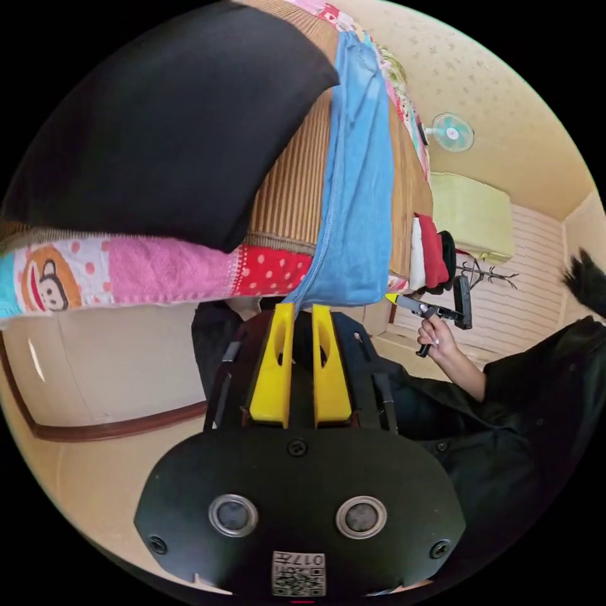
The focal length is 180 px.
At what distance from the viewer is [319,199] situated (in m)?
0.25

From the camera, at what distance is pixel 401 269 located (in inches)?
22.24

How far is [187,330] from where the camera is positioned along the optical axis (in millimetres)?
646

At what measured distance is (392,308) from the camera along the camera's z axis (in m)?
2.62

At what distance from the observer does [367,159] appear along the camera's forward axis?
270mm

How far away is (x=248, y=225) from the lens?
0.15m

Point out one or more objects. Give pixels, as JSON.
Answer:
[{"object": "wall fan", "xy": [451, 131]}, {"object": "blue jeans", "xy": [357, 189]}, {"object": "black cloth", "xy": [170, 120]}]

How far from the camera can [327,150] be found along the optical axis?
0.22 m
